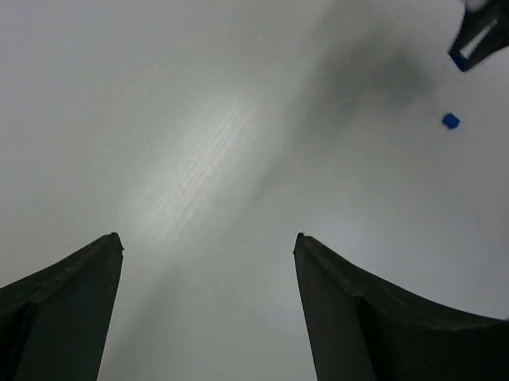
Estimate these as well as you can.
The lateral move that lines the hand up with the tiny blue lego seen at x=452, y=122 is 26 cm to the right.
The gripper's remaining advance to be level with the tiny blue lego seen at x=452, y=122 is 25 cm.
